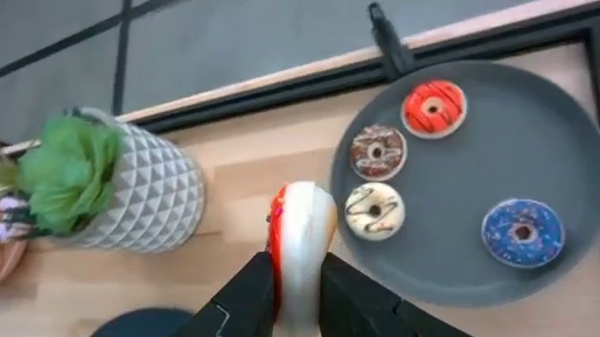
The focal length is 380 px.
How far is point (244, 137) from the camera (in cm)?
42.1
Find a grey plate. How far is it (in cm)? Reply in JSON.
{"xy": [525, 151], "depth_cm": 28.7}
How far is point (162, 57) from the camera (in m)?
1.726
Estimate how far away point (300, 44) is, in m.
1.400
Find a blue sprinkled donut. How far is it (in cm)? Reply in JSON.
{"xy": [522, 226], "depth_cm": 27.2}
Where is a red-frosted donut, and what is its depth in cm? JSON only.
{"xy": [434, 105], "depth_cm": 31.3}
